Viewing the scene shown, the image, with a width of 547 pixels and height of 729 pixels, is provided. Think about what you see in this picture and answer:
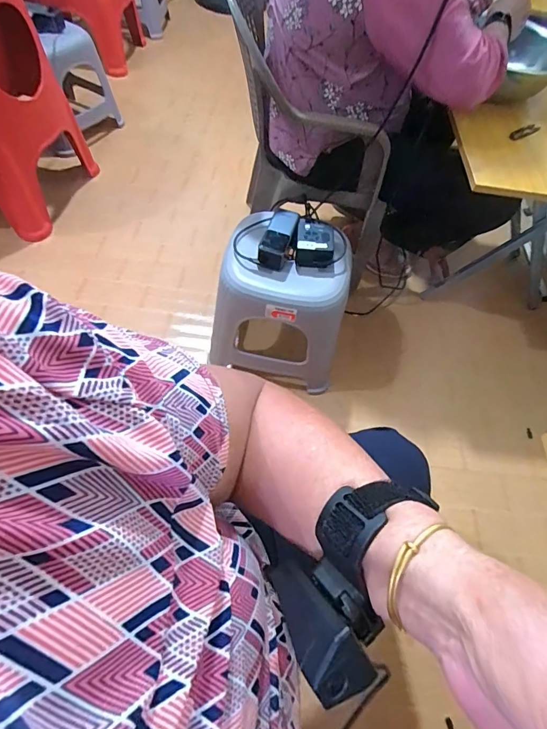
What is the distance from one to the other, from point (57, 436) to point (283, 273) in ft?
2.221

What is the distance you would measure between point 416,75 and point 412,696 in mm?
1026

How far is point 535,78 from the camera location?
734 millimetres

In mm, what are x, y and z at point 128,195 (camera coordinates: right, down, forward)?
(-484, -575, 1361)

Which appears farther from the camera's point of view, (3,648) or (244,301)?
(244,301)

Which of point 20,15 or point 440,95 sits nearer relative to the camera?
point 440,95

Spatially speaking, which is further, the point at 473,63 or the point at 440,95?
the point at 440,95

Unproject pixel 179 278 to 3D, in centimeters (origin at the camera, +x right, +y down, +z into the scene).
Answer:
(-25.3, -24.2, 112.1)

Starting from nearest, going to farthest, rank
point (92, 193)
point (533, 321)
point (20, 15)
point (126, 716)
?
1. point (126, 716)
2. point (20, 15)
3. point (533, 321)
4. point (92, 193)

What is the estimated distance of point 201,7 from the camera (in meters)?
2.123

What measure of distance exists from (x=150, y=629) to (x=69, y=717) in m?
0.035

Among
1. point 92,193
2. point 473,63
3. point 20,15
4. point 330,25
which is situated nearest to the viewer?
point 473,63

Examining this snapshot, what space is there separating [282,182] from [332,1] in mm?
343

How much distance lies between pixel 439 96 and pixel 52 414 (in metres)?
0.794

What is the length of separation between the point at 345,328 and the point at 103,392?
93.2 centimetres

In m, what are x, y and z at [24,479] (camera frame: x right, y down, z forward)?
(-0.082, 0.037, 0.146)

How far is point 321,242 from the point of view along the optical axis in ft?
2.507

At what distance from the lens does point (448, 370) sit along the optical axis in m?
1.042

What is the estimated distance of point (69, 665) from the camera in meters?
0.146

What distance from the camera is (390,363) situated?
3.370ft

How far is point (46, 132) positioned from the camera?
1056 millimetres

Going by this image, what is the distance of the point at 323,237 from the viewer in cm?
76.8

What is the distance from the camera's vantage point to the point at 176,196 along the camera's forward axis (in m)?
1.321
